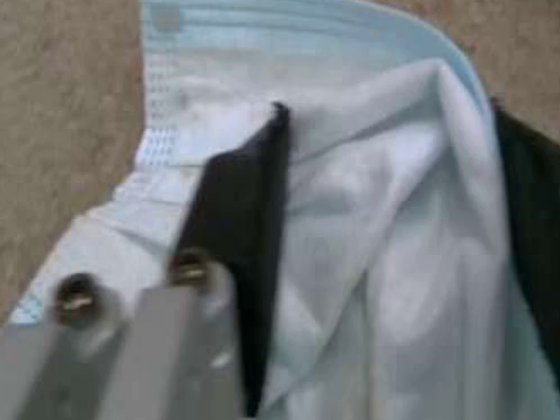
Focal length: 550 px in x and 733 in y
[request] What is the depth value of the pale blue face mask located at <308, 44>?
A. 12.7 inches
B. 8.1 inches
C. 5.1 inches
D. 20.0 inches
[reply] C.
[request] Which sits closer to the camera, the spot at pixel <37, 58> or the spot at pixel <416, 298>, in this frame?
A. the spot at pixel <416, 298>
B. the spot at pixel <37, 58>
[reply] A.
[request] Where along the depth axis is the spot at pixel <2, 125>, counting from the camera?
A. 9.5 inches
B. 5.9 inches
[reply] B.
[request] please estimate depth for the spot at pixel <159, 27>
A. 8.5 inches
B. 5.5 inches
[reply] B.
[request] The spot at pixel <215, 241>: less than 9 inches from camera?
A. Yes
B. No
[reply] A.
